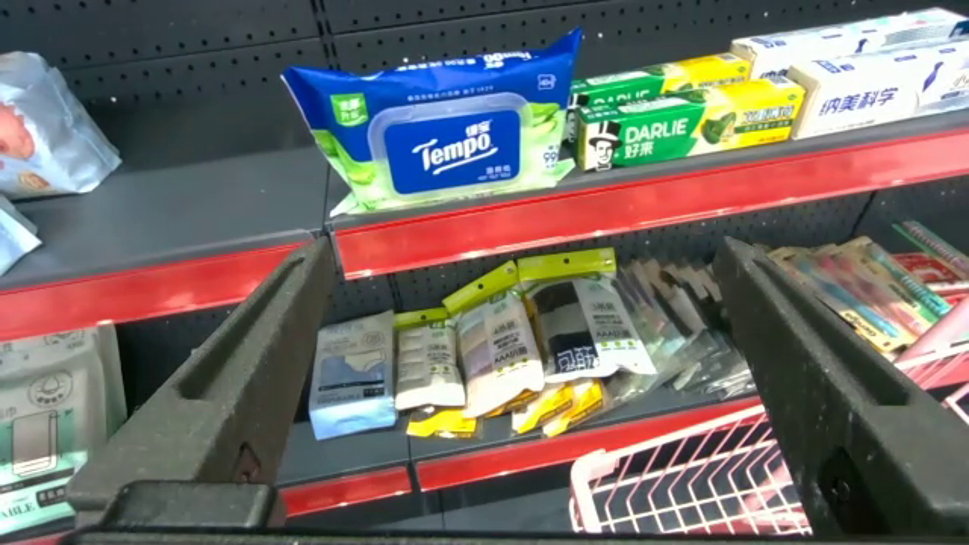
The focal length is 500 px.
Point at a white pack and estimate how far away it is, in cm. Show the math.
Position in the image: (58, 156)
Endpoints: (59, 73), (59, 193)
Apparent size = 193 - 73 = 120 px
Physical size ~ 10.2 cm
Depth = focal length * physical size / apparent size = 500 * 10.2 / 120 = 42.5 cm
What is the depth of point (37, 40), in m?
0.548
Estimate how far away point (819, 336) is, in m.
0.093
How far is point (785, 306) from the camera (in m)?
0.101
